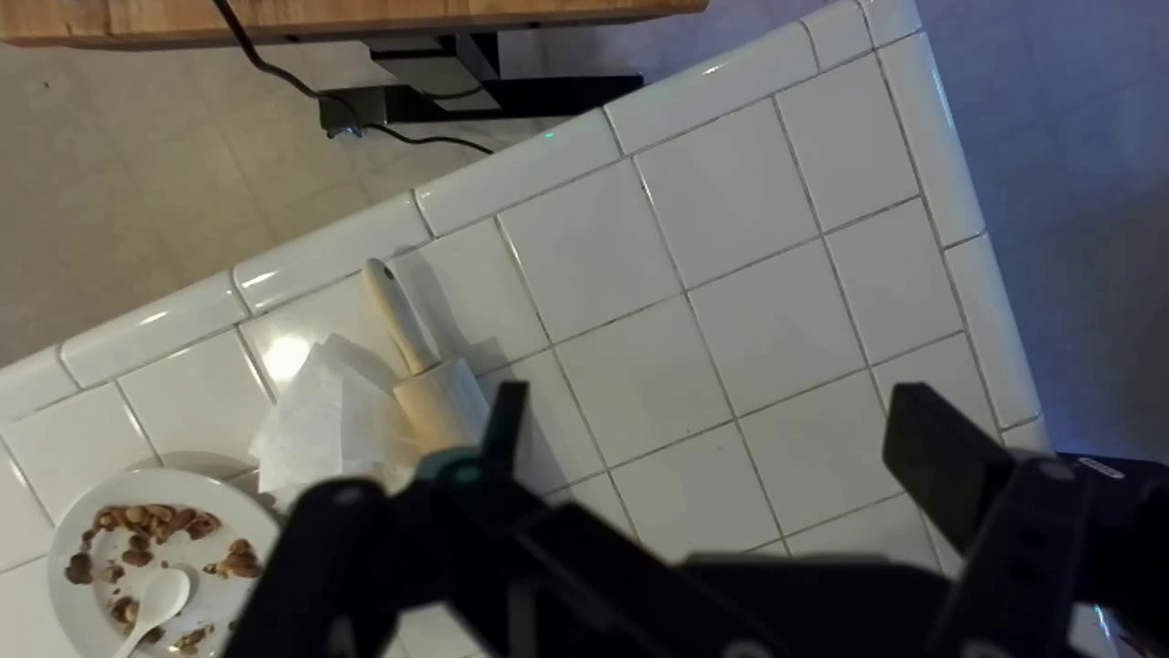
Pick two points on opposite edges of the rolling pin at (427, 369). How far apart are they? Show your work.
Actual size ~ 14.7 cm
Endpoints: (380, 261), (461, 445)
Apparent size = sqrt((461 - 380)**2 + (445 - 261)**2) = 201 px
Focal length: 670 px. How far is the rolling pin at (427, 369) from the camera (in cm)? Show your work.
Depth = focal length * actual size / apparent size = 670 * 14.7 / 201 = 49.0 cm
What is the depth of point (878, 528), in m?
0.563
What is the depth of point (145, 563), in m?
0.557
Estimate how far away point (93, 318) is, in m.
1.416
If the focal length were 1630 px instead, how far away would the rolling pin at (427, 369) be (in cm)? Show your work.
Depth = focal length * actual size / apparent size = 1630 * 14.7 / 201 = 119.2 cm
